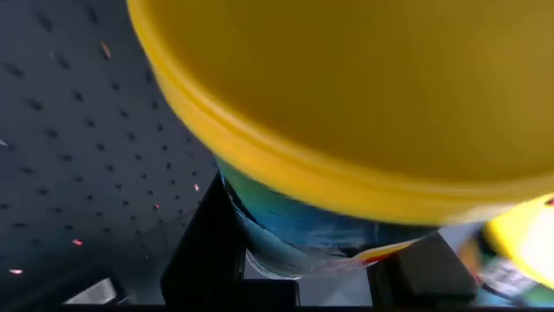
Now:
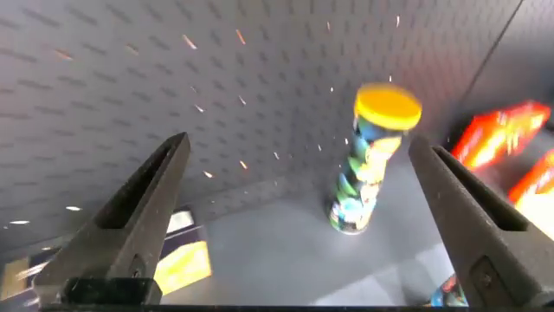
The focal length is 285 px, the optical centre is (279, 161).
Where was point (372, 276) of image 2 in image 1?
[341, 291]
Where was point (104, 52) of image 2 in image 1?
out of view
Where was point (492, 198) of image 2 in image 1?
on the gripper
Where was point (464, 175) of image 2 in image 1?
on the gripper
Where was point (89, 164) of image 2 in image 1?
out of view
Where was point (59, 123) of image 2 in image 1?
out of view
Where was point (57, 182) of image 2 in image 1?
out of view
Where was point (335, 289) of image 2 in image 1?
out of view
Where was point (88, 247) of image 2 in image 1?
on the gripper
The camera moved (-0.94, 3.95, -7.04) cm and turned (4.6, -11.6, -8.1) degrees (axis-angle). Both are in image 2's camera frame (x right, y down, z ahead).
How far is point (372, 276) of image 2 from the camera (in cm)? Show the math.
In image 1: (341, 291)
Lens distortion: small
With the camera's turn undone = (341, 291) rotated by (-4.6, 11.6, 8.1) degrees = (386, 342)
Shift in y = 342 − 276 = 66 px
Pixels from centre = 342 − 161 = 181 px
Depth = (focal length × move down − pixels from centre × move ahead) ÷ shift = (285 × 3.95 − 181 × (-7.04)) ÷ 66 = (1125.75 − (-1274.24)) ÷ 66 = 2399.99 ÷ 66 = 36.4 cm
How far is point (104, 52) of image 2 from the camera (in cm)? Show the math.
In image 1: out of view, so can't triangulate
Depth by eye ≈ 21.9 cm
